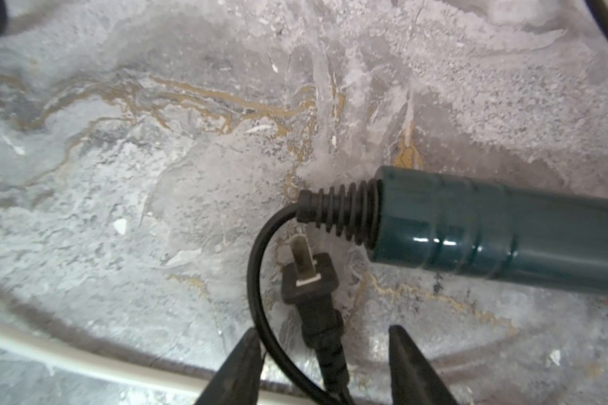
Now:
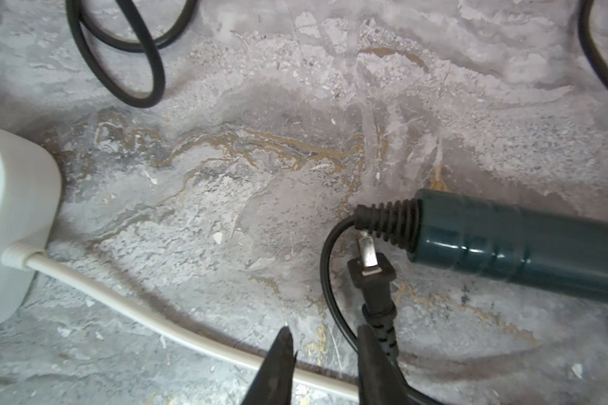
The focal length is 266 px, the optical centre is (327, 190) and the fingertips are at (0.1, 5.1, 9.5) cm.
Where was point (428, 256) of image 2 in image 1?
[392, 253]
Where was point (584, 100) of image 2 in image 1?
[577, 48]
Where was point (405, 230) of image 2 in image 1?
[362, 221]
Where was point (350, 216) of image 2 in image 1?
[293, 203]
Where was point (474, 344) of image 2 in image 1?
[447, 338]
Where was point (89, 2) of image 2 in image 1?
out of view
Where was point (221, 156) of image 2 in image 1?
[119, 115]
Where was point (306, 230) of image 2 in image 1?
[242, 212]
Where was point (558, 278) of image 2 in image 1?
[547, 272]
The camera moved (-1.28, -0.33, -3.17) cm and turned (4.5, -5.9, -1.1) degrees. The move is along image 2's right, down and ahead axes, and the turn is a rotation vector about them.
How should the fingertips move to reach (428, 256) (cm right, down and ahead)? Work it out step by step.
In image 1: (392, 253)
Lens distortion: small, but non-square pixels can throw off triangulation
Depth ≈ 11.5 cm
Right of the camera ≈ 4.4 cm
Down from the camera ≈ 2.6 cm
From the fingertips = (right, down, depth) - fingertips = (4.4, 2.6, 11.5) - (0.1, 5.1, 9.5) = (4.3, -2.5, 2.0) cm
Between the fingers? no
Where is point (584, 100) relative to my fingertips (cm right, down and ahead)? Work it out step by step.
In image 1: (577, 48)
Lens distortion: small
Corrected for the turn = (577, 48) rotated by (-4.5, 5.9, 1.1) degrees = (625, 65)
Disparity in x = 625 - 584 = 41 px
Pixels from centre = 625 - 327 = 298 px
Depth = (focal length * move right - pixels from centre * move ahead) / disparity = (266 * (-1.28) - 298 * (-3.17)) / 41 = (-340.48 - (-944.66)) / 41 = 604.18 / 41 = 14.7 cm
Right of the camera ≈ 14.3 cm
Down from the camera ≈ -4.7 cm
From the fingertips = (right, down, depth) - fingertips = (14.3, -4.7, 14.7) - (0.1, 5.1, 9.5) = (14.2, -9.8, 5.2) cm
Between the fingers? no
